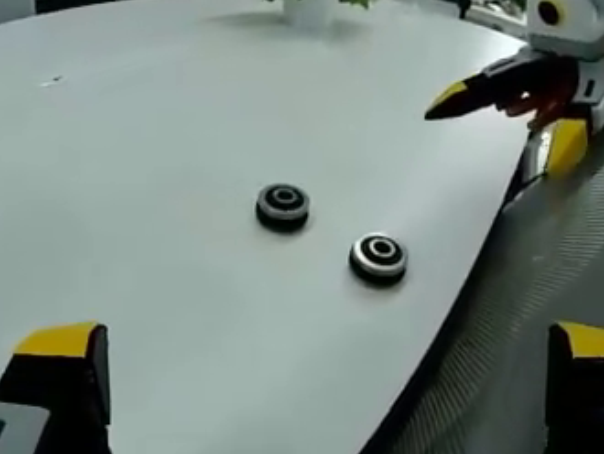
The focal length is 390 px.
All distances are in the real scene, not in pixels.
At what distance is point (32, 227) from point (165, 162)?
14.9 cm

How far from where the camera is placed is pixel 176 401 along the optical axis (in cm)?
19.1

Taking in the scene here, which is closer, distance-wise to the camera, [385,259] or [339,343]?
[339,343]

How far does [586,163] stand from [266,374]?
1.020 feet

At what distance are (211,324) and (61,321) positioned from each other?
10.2cm

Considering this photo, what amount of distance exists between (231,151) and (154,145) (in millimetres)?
84

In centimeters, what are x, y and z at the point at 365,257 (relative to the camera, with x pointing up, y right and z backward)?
(-2.2, 4.5, -27.6)

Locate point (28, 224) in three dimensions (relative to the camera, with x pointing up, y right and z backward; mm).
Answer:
(-10, -230, -267)

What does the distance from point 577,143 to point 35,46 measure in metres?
0.90

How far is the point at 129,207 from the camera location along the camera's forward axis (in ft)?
1.00

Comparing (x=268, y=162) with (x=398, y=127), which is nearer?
(x=268, y=162)

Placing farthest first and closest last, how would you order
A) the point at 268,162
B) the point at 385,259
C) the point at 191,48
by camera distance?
the point at 191,48, the point at 268,162, the point at 385,259

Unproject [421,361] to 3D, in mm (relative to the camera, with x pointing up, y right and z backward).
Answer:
(-89, 73, -230)

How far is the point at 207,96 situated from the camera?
49.2 cm

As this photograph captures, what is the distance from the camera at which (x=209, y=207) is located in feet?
1.05

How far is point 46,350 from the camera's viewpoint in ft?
0.28

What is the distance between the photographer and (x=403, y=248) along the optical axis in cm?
28.8

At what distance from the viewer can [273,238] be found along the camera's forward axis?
301 millimetres

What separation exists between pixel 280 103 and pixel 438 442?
438 millimetres

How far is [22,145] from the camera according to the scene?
13.65 inches

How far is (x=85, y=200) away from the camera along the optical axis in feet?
0.99

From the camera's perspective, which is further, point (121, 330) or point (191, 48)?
point (191, 48)

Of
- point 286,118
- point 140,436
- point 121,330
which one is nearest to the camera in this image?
point 140,436
